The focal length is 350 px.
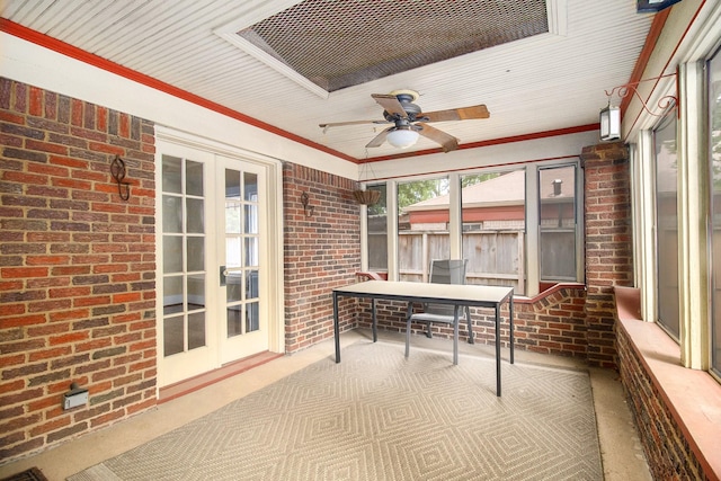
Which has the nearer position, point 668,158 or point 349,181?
point 668,158

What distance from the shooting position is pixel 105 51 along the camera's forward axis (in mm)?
2295

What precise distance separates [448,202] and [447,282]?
113cm

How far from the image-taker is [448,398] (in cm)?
281

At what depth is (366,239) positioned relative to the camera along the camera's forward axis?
17.4 ft

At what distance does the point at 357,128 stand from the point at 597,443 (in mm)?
3309

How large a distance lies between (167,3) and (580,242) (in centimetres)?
412

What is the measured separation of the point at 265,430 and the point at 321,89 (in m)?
2.56

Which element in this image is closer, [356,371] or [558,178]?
[356,371]

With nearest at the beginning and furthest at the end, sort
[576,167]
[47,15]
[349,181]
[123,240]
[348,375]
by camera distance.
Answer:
[47,15] → [123,240] → [348,375] → [576,167] → [349,181]

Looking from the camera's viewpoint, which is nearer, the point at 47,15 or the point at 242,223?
the point at 47,15

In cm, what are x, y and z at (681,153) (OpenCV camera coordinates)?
(157, -42, 172)

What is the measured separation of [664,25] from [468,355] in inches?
122

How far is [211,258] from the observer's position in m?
3.34

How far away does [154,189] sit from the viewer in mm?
2730

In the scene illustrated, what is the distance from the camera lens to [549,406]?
2.65 m

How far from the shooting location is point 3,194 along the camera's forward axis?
6.56ft

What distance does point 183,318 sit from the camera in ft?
10.2

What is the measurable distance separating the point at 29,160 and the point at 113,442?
71.5 inches

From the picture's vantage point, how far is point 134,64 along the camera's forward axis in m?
2.47

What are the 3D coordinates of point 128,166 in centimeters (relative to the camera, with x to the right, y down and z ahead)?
(-169, -54, 257)

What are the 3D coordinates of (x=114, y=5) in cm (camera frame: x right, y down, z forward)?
(-131, -125, 187)

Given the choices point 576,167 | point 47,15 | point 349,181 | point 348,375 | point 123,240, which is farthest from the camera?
point 349,181
